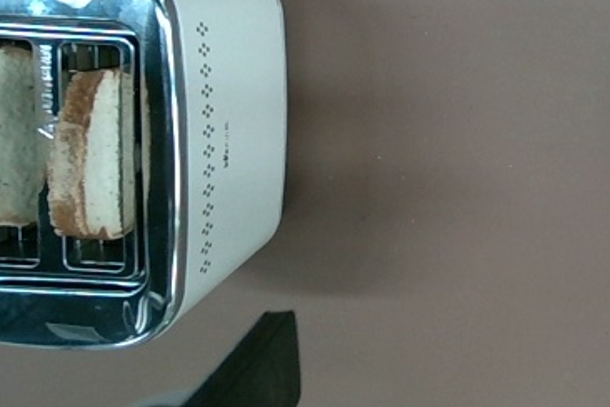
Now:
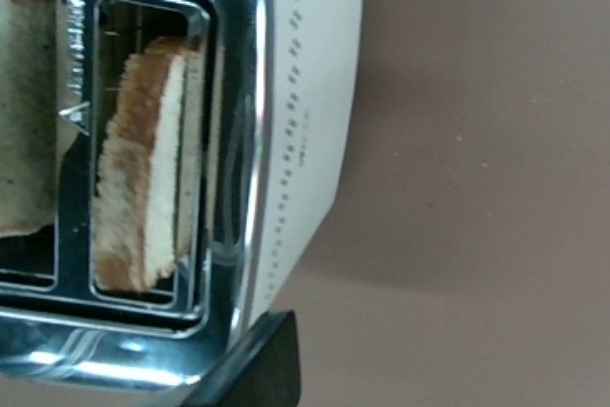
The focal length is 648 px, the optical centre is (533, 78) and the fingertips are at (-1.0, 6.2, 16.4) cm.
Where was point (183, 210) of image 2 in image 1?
[127, 195]
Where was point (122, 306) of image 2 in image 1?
[87, 274]
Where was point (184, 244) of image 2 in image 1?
[129, 222]
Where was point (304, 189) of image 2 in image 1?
[235, 189]
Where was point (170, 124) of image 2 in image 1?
[108, 120]
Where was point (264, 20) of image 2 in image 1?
[172, 46]
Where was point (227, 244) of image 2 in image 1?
[160, 219]
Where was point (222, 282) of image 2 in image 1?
[157, 249]
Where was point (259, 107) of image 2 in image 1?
[173, 110]
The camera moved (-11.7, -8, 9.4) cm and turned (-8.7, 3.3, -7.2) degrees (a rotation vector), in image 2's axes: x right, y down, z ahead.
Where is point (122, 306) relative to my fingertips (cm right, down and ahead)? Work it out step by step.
Match in image 1: (87, 274)
Lens distortion: small
Without the rotation = (87, 274) rotated by (8.7, -3.3, 7.2) degrees = (28, 117)
Parallax in y = 117 - 306 = -189 px
Pixels from centre = 117 - 78 = 39 px
Depth = (focal length * move down - pixels from centre * move ahead) / parallax = (648 * (-8) - 39 * 9.4) / (-189) = (-5184 - 366.6) / (-189) = -5550.6 / (-189) = 29.4 cm
Right of the camera ~ -18.9 cm
Down from the camera ~ 10.4 cm
From the fingertips = (right, down, depth) - fingertips = (-18.9, 10.4, 29.4) - (-1.0, 6.2, 16.4) = (-17.9, 4.2, 13.0) cm
Would closing now pinch that exact spot? no
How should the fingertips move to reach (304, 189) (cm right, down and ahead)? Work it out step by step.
Match in image 1: (235, 189)
Lens distortion: small
Without the rotation = (235, 189) rotated by (8.7, -3.3, 7.2) degrees = (186, 50)
Parallax in y = 50 - 189 = -139 px
Pixels from centre = 50 - 78 = -28 px
Depth = (focal length * move down - pixels from centre * move ahead) / parallax = (648 * (-8) - (-28) * 9.4) / (-139) = (-5184 - (-263.2)) / (-139) = -4920.8 / (-139) = 35.4 cm
Right of the camera = (x - centre x) * depth / focal length = (304 - 533) * 35.4 / 648 = -12.5 cm
Down from the camera = (y - centre y) * depth / focal length = (189 - 78) * 35.4 / 648 = 6.1 cm
From the fingertips = (right, down, depth) - fingertips = (-12.5, 6.1, 35.4) - (-1.0, 6.2, 16.4) = (-11.5, -0.1, 19.0) cm
Would closing now pinch that exact spot? no
